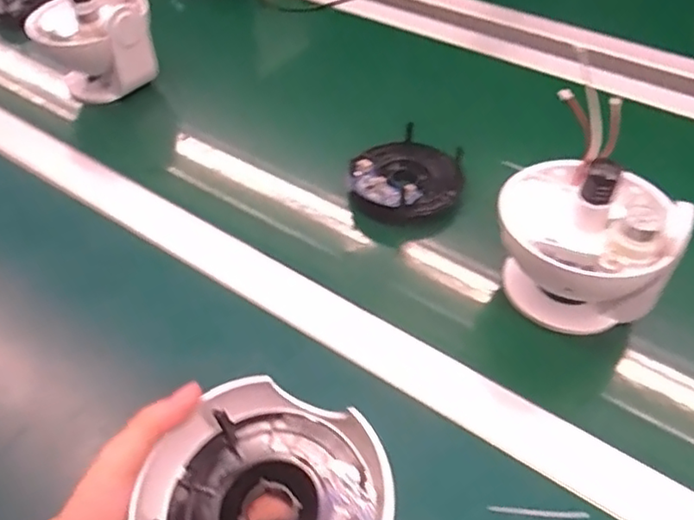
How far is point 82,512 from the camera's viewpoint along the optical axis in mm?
277

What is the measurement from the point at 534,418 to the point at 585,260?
0.109m

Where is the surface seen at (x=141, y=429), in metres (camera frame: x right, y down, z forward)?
(-0.094, 0.078, 0.283)

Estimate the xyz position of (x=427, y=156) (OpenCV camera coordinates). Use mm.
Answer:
(75, -96, 565)

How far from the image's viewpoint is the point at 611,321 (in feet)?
1.436

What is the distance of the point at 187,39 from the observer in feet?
3.132

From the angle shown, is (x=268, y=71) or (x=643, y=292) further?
(x=268, y=71)

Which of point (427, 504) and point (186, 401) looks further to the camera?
point (427, 504)

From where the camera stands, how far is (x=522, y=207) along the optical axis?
42.8 cm

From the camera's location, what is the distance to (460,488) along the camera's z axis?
0.360 metres

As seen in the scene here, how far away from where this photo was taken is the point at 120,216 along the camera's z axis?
0.569 meters

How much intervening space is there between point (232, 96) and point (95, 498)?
0.899m

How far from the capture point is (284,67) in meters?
1.020

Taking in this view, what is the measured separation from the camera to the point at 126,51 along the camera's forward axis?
0.627m

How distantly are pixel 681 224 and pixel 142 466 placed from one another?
0.347 m

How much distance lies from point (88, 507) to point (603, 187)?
346 millimetres

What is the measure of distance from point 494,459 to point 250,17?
0.772 meters

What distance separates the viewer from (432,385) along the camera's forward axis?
410 millimetres

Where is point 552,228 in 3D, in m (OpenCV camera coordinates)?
(0.142, -0.022, 0.418)

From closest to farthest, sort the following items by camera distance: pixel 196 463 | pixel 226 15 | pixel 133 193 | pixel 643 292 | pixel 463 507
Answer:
pixel 196 463
pixel 463 507
pixel 643 292
pixel 133 193
pixel 226 15

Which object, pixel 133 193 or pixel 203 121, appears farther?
pixel 203 121

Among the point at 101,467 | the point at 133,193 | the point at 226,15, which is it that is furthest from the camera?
the point at 226,15
